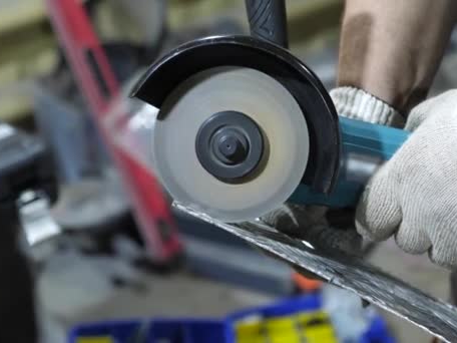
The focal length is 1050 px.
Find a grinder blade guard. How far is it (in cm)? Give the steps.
Location: (241, 126)
Edge pixels: (144, 76), (335, 177)
Span in pixels = √((335 − 144)² + (177 − 76)²) = 216 px
True span ≈ 15.8 cm
Depth = focal length × true span ÷ span in pixels = 1050 × 15.8 ÷ 216 = 76.8 cm
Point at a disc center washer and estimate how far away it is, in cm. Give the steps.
Location: (230, 146)
Edge pixels: (217, 112), (243, 182)
Span in pixels = √((243 − 217)² + (182 − 112)²) = 75 px
True span ≈ 5.4 cm
Depth = focal length × true span ÷ span in pixels = 1050 × 5.4 ÷ 75 = 75.6 cm
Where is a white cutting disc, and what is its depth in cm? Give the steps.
Location: (251, 104)
Edge pixels: (156, 126), (307, 158)
Span in pixels = √((307 − 156)² + (158 − 126)²) = 154 px
True span ≈ 11.3 cm
Depth = focal length × true span ÷ span in pixels = 1050 × 11.3 ÷ 154 = 77.0 cm
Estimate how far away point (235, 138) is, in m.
0.764
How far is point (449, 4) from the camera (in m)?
0.974
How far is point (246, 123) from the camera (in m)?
0.767
